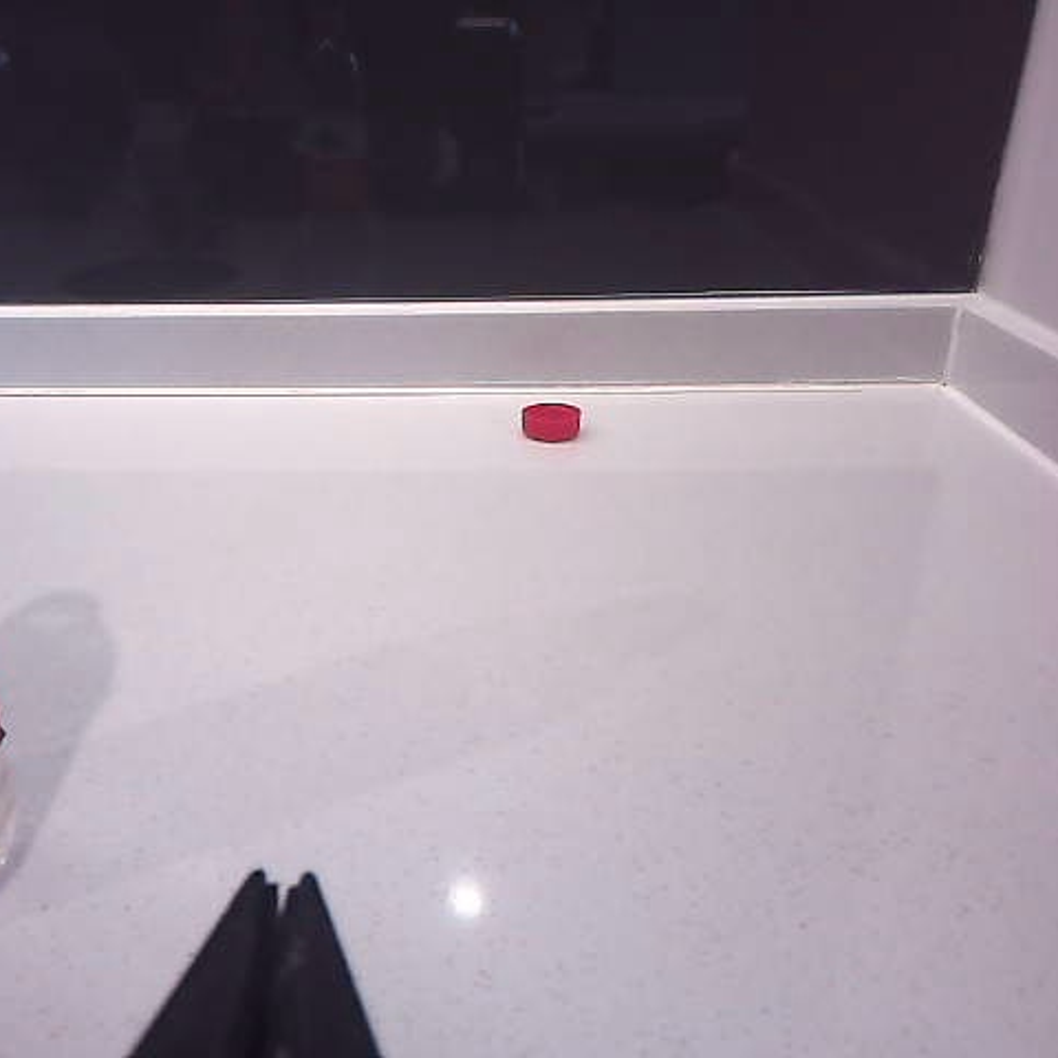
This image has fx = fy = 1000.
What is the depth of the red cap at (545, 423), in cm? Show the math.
Actual size ~ 3.1 cm
Edges: (523, 423), (578, 423)
Size in the image = 578 - 523 = 55 px
Distance from the camera = focal length * actual size / size in the image = 1000 * 3.1 / 55 = 56.4 cm
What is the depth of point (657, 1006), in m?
0.225
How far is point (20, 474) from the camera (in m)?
0.530
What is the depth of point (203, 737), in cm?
31.9
